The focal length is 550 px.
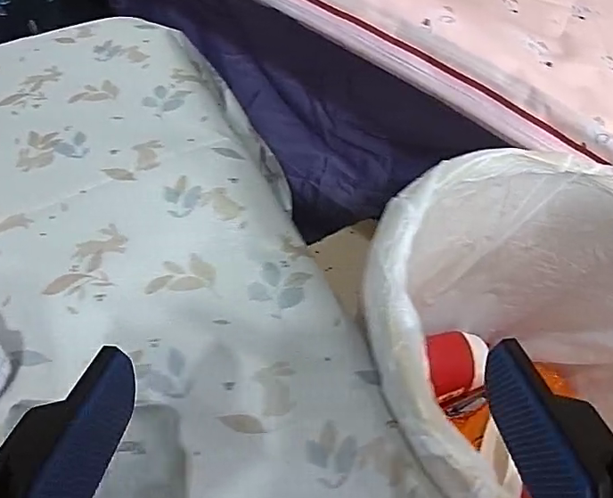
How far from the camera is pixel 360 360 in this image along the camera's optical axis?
247 mm

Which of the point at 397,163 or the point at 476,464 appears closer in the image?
the point at 476,464

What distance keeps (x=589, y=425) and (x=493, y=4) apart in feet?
1.372

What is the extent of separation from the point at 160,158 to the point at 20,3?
488 mm

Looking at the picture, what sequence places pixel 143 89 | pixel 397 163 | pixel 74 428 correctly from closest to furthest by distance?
pixel 74 428 < pixel 143 89 < pixel 397 163

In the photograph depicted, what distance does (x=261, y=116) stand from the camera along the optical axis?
0.721m

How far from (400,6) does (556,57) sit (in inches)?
4.98

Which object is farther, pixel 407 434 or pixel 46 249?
pixel 46 249

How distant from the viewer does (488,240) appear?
1.238ft

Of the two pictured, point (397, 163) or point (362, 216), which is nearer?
point (397, 163)

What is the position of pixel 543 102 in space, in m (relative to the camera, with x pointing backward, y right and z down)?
(-0.332, 0.159, -0.096)

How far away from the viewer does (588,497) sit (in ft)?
0.226

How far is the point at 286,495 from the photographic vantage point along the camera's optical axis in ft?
0.675

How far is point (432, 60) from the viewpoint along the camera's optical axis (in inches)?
14.05

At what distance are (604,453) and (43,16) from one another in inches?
30.62

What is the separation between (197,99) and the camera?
0.339 m

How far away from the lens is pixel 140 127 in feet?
1.033

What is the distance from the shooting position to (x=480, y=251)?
1.268ft

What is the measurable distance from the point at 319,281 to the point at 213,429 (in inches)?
3.65

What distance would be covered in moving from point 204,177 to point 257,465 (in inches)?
6.24

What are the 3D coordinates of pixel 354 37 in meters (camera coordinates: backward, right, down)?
(-0.375, 0.035, -0.152)

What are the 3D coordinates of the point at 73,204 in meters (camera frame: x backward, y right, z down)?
(-0.274, -0.125, -0.022)

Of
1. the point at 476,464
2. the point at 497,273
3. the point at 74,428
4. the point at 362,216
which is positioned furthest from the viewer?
the point at 362,216
